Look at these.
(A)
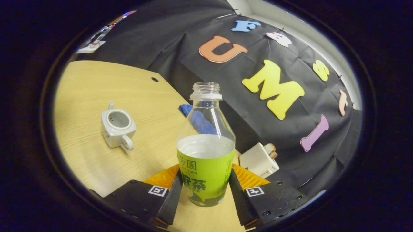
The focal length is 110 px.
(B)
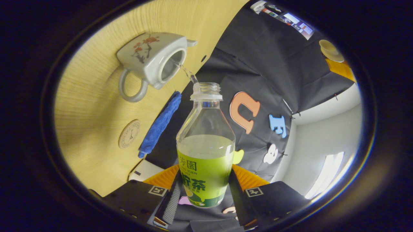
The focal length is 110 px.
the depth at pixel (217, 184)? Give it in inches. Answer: Close to 3.8 inches.
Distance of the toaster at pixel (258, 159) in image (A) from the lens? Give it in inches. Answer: The camera is 15.2 inches from the toaster at pixel (258, 159) in image (A).
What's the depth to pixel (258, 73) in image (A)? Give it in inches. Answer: It's about 21.8 inches away.
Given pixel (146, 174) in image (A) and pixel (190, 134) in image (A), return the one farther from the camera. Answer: Pixel (146, 174) in image (A) is more distant.
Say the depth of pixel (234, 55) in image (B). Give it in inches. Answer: Roughly 30.9 inches from the viewpoint.
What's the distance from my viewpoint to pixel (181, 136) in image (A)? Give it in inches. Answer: It's about 4.0 inches away.
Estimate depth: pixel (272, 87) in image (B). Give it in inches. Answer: That's 39.6 inches.
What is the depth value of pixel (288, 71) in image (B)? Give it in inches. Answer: 28.5 inches from the camera.
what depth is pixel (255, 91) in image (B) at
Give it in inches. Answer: It's about 35.7 inches away.
